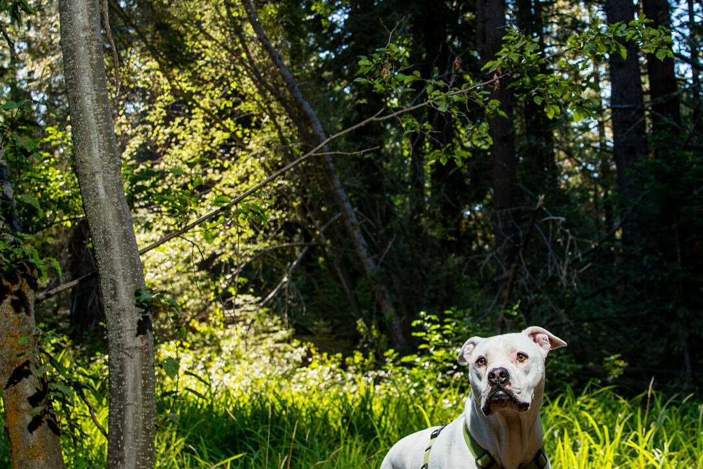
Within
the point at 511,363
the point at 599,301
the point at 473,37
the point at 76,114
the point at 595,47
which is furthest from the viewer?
the point at 473,37

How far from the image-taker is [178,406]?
22.3 feet

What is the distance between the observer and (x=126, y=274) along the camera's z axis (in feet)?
13.7

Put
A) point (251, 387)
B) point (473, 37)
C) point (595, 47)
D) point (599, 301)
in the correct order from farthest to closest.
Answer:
point (473, 37) > point (599, 301) > point (251, 387) > point (595, 47)

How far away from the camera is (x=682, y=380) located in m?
12.0

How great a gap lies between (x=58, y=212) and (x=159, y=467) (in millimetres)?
3415

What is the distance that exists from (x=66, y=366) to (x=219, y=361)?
255 inches

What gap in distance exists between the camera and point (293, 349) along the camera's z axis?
12.6m

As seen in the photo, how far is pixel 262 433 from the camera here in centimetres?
639

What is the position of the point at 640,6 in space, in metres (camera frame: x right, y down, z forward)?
(4.82, -3.82, 15.89)

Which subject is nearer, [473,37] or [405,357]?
[405,357]

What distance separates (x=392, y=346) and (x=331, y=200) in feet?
7.32

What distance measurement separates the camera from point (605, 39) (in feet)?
16.9

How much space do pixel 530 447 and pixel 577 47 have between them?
2597 mm

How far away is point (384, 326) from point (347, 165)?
2.36m

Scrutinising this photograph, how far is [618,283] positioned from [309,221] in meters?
4.38

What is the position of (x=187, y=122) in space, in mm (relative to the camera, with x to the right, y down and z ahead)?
(-2320, -1586, 13102)

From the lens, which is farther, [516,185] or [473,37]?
[473,37]

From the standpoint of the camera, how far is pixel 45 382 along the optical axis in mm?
4321

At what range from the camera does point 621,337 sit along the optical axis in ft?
39.2

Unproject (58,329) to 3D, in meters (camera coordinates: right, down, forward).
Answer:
(-2.80, 0.90, 8.91)

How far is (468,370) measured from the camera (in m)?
3.51

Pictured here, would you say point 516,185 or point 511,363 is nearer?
point 511,363
